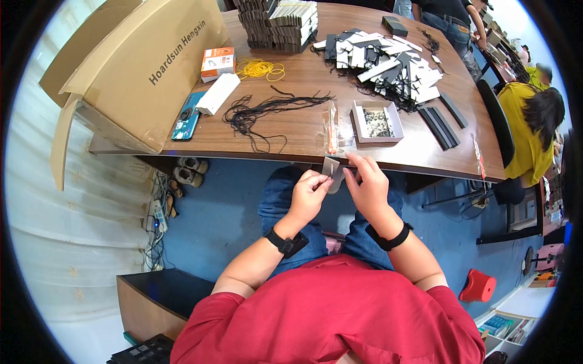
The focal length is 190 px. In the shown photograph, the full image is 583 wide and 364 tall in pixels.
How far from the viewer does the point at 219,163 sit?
48.82 inches

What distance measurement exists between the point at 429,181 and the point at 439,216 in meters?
0.291

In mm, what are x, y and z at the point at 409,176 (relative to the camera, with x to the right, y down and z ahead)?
(761, 5, 1036)

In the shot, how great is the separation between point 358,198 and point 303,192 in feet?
0.351

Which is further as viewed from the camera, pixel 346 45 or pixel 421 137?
pixel 346 45

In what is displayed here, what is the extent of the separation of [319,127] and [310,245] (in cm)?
31.4

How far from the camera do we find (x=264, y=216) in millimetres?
526

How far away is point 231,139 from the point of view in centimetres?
41.0

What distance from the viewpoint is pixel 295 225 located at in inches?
14.38

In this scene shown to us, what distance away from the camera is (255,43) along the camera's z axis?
49.4 cm

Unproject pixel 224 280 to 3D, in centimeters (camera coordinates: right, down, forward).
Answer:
(-13.3, 20.9, 31.7)

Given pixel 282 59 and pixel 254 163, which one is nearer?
pixel 282 59

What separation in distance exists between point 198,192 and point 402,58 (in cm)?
131.1

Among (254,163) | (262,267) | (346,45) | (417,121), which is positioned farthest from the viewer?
(254,163)

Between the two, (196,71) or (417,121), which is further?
(196,71)

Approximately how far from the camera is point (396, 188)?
3.627ft

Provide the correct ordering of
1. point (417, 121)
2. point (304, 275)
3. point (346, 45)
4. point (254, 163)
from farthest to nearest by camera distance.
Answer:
point (254, 163) > point (346, 45) > point (417, 121) > point (304, 275)

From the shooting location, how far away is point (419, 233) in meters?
1.010

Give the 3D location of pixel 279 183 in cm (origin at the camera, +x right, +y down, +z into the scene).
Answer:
(-3.3, 2.2, 54.9)

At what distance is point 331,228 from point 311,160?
72.3 cm

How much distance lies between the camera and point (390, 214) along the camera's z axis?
1.051 ft

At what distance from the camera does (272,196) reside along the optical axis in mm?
526

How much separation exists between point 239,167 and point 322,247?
856mm
